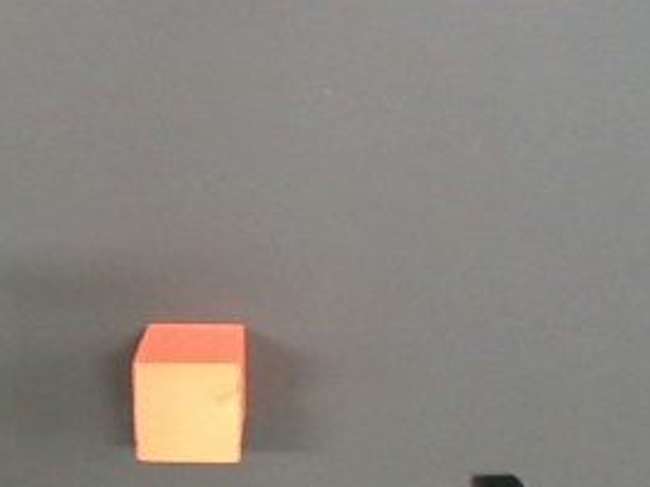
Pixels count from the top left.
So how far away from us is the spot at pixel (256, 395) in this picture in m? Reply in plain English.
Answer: I'd say 0.606 metres.
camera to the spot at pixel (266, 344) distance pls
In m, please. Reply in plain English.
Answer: That's 0.596 metres.
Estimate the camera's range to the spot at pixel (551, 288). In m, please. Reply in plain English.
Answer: Somewhere near 0.594 metres.
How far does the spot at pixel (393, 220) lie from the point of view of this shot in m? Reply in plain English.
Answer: Close to 0.577 metres.
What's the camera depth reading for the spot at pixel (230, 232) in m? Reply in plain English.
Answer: 0.575 metres.
